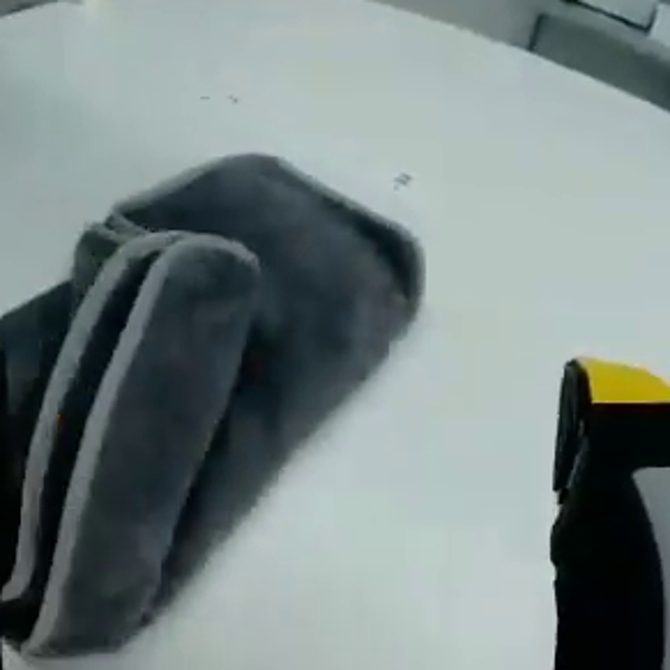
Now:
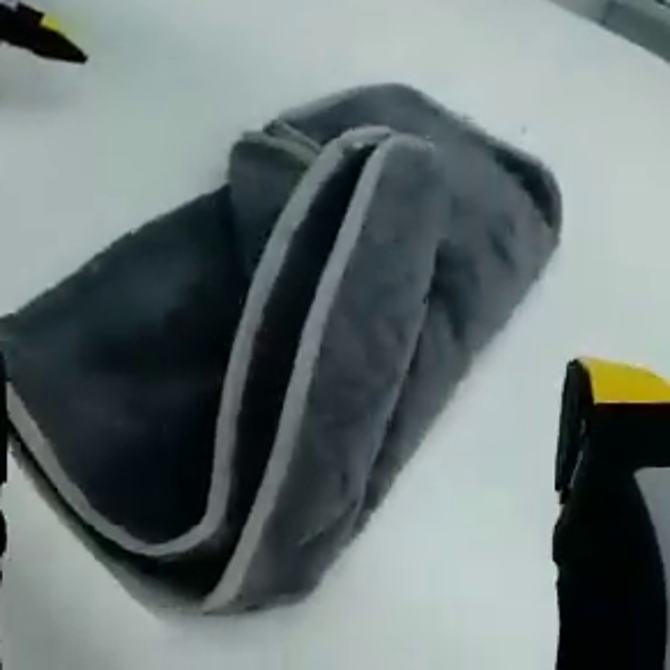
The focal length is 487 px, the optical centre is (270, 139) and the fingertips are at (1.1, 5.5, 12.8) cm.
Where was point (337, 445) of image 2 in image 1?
[120, 525]
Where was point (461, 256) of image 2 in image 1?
[285, 341]
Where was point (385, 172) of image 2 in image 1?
[170, 278]
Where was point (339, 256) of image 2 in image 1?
[121, 360]
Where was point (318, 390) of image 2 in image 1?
[101, 477]
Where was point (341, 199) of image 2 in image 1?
[126, 306]
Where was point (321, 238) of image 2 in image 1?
[108, 342]
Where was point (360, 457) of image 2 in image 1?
[147, 535]
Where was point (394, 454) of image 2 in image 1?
[203, 530]
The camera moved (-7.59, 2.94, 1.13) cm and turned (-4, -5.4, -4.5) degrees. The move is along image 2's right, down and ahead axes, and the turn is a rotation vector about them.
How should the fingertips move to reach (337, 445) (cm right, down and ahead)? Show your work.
In image 1: (120, 525)
Lens distortion: too large to triangulate
Depth ≈ 13.8 cm
Right of the camera ≈ 2.2 cm
Down from the camera ≈ 10.2 cm
Offset = (right, down, depth) - fingertips = (2.2, 10.2, 13.8) - (1.1, 5.5, 12.8) = (1.1, 4.7, 1.0) cm
Between the fingers? no
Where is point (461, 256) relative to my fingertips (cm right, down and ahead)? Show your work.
In image 1: (285, 341)
Lens distortion: too large to triangulate
Depth ≈ 23.2 cm
Right of the camera ≈ 9.8 cm
Down from the camera ≈ 6.0 cm
Offset = (right, down, depth) - fingertips = (9.8, 6.0, 23.2) - (1.1, 5.5, 12.8) = (8.7, 0.5, 10.4) cm
Between the fingers? no
